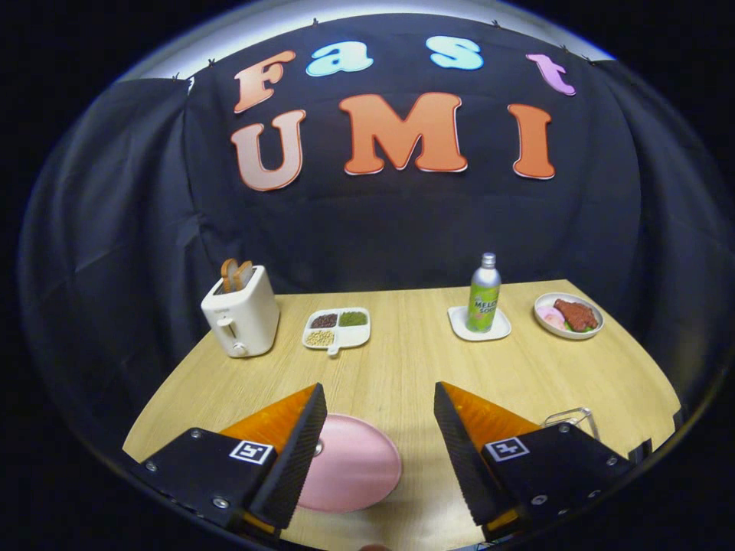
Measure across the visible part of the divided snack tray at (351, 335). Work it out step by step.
Real size ≈ 16.3 cm
Edges: (303, 333), (370, 329)
Size in the image = sqrt((370 - 303)^2 + (333 - 329)^2) = 67 px
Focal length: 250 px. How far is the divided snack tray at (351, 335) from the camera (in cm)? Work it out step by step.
Distance from the camera = focal length * real size / size in the image = 250 * 16.3 / 67 = 60.8 cm
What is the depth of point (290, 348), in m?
0.54
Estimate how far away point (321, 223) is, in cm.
77.7
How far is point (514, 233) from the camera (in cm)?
70.1
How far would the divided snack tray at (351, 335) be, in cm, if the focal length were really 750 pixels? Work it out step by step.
Distance from the camera = focal length * real size / size in the image = 750 * 16.3 / 67 = 182.5 cm
